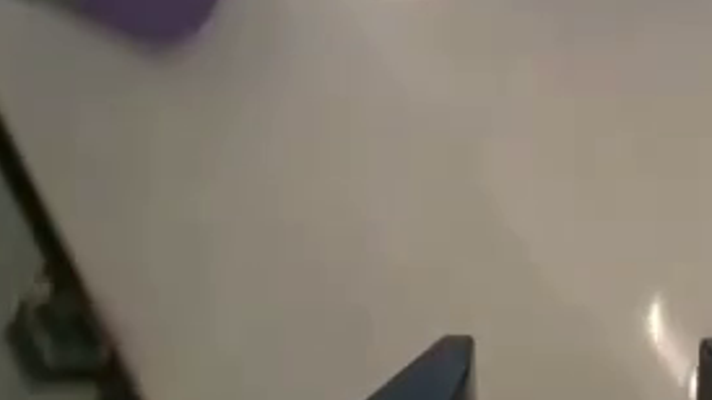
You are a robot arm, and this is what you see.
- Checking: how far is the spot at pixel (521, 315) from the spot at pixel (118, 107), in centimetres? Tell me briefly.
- I'd say 32.4 cm.
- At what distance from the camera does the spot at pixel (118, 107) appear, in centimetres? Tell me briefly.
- It's 62.1 cm away.
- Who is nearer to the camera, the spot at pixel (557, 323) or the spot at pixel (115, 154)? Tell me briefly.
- It's the spot at pixel (557, 323).
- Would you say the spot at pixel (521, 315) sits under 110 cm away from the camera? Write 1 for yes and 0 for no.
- 1
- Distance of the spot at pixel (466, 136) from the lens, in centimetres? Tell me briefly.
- The camera is 48.4 cm from the spot at pixel (466, 136).
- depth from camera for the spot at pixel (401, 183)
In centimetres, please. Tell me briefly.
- The camera is 50.1 cm from the spot at pixel (401, 183).
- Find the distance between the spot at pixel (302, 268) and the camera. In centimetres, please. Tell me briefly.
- The spot at pixel (302, 268) sits about 52.5 cm away.
